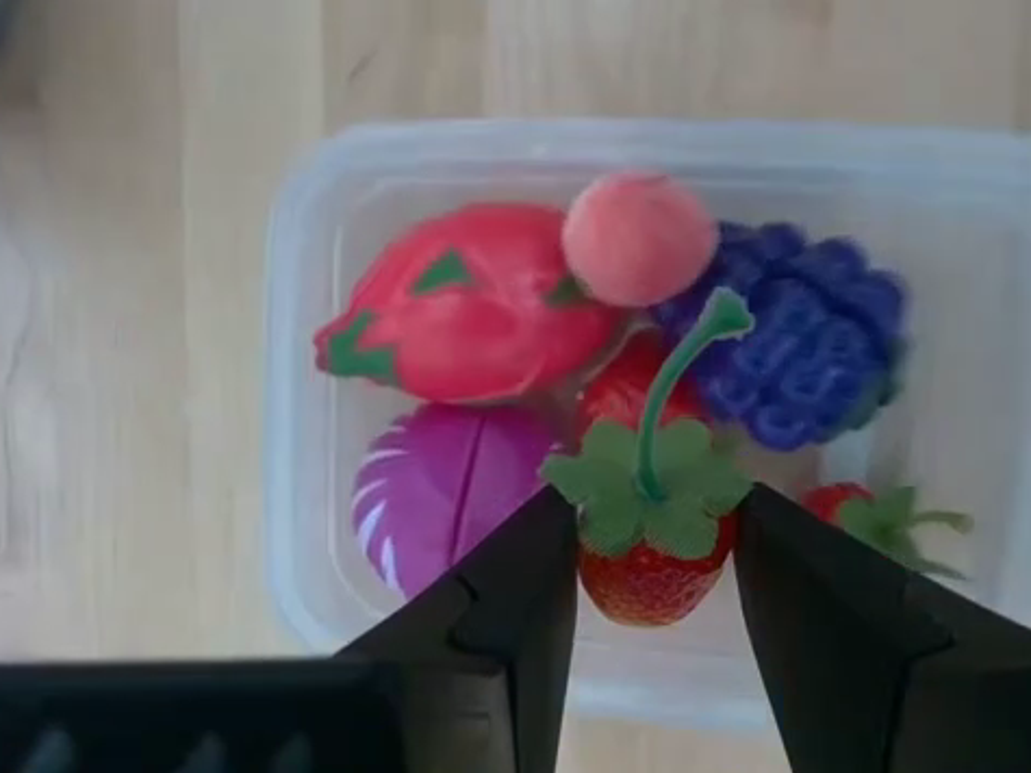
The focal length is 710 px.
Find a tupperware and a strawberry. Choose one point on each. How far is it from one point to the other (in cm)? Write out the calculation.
Tupperware: pixel (979, 209), depth ≈ 17.9 cm
Strawberry: pixel (658, 489), depth ≈ 9.8 cm
Gap in the image plane ≈ 10.9 cm
Depth gap = 17.9 - 9.8 = 8.1 cm
Straight-line distance = √(gap in the image plane² + depth gap²) = √(10.9² + 8.1²) = 13.6 cm
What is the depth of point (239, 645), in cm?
21.9
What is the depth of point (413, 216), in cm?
19.6
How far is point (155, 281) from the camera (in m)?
0.214
